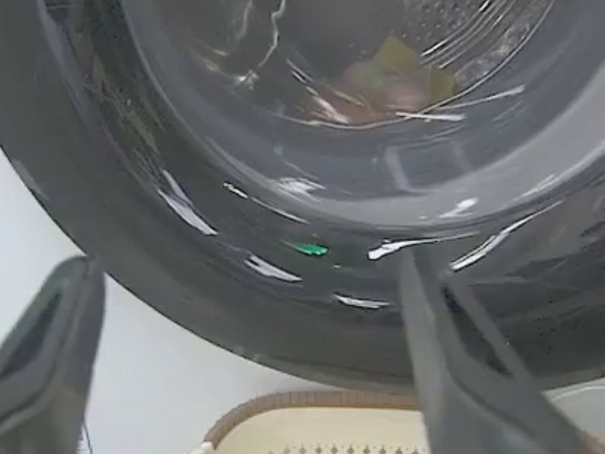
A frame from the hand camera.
### Looking at this photo, what's the depth of the surface at (371, 451)?
About 607 mm.

### Distance to the surface at (273, 354) exceeds distance to the surface at (44, 15) by how much?
About 95 mm.

### quick q: the surface at (200, 421) farther from cam than the surface at (371, 258)? (yes/no)
Yes.

### Say the depth of the surface at (52, 121).
About 443 mm.

### the camera and the surface at (133, 183) less than 1000 mm apart? (yes/no)
Yes.

### What distance separates the surface at (371, 451) from the surface at (200, 421)?
About 142 mm.

### Determine the distance from the surface at (133, 183) to the surface at (273, 354).
About 152 mm.

